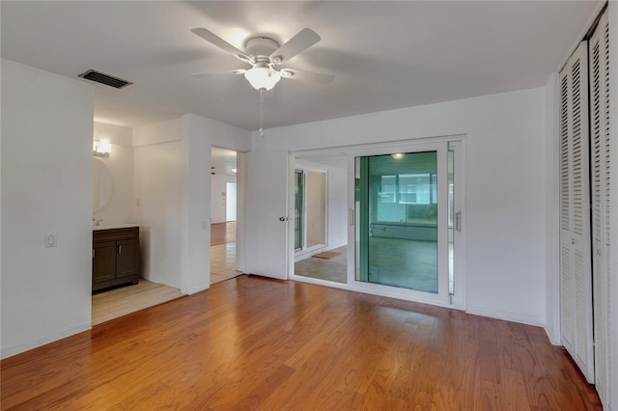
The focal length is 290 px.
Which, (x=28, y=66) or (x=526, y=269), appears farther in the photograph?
(x=526, y=269)

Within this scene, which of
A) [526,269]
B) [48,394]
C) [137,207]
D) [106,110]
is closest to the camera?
[48,394]

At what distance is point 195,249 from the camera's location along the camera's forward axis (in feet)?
12.4

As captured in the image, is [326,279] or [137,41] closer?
[137,41]

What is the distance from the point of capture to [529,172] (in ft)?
9.33

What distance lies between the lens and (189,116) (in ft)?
12.1

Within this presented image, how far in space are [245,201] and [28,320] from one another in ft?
9.49

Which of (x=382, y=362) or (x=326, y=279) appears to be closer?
(x=382, y=362)

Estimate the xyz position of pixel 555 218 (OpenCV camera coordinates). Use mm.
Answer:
(2175, 115, 2518)

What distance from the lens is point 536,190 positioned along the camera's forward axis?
111 inches

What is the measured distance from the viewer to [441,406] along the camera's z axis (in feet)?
5.75

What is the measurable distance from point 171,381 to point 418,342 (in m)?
2.01

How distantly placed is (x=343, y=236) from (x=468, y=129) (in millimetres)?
4674

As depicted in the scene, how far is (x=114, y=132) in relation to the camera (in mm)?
4188

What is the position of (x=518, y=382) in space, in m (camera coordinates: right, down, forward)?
(1.45, 1.23, 1.98)

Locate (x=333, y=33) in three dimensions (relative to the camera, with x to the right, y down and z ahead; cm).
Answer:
(16, -115, 190)

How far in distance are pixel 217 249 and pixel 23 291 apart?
449 cm

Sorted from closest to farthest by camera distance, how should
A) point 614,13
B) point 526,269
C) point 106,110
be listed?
point 614,13
point 526,269
point 106,110

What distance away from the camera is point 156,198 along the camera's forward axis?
13.6 feet

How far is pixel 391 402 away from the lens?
1789mm

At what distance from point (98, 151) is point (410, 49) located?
13.8 feet

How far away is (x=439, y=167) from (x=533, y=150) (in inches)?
34.0

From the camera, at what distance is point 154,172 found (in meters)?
4.16
